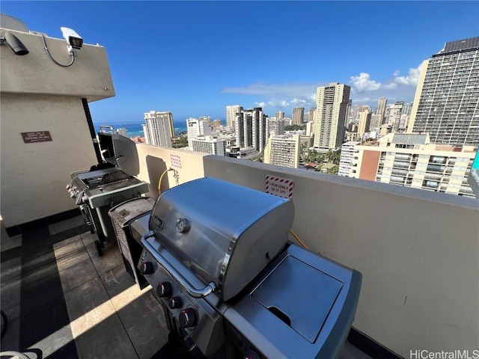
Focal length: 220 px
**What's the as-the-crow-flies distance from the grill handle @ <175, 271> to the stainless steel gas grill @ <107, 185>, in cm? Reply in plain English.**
The distance separating the grill handle @ <175, 271> and the stainless steel gas grill @ <107, 185> is roughly 162 cm.

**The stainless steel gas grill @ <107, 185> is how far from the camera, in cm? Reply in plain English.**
The estimated depth of the stainless steel gas grill @ <107, 185> from the camera is 223 cm.

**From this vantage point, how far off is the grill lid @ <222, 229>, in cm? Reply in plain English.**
The camera depth at the grill lid @ <222, 229> is 101 cm.

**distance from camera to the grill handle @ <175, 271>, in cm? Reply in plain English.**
The grill handle @ <175, 271> appears at a camera distance of 105 cm.

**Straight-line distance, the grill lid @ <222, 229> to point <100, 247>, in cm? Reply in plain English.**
The straight-line distance between the grill lid @ <222, 229> and point <100, 247> is 196 cm.

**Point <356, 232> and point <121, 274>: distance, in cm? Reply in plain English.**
Between point <356, 232> and point <121, 274>, the distance is 207 cm.

